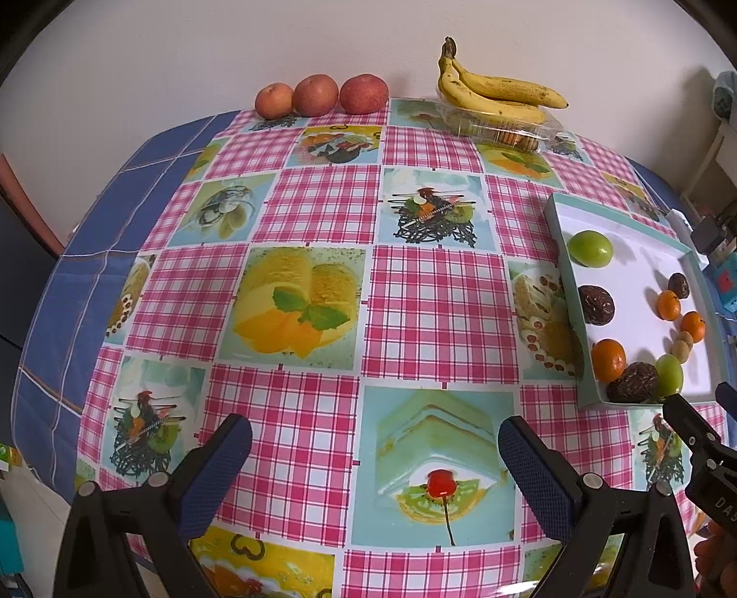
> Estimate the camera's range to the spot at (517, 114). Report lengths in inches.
Roughly 12.4 in.
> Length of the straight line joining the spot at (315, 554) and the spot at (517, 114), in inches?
Roughly 20.4 in.
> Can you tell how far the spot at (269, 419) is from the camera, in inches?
Roughly 7.6 in.
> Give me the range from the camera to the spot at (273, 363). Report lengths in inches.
Roughly 8.5 in.
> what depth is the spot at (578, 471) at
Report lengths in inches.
Roughly 6.2 in.
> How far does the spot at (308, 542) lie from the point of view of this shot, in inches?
Roughly 5.6 in.
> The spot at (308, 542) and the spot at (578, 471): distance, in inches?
Roughly 8.1 in.
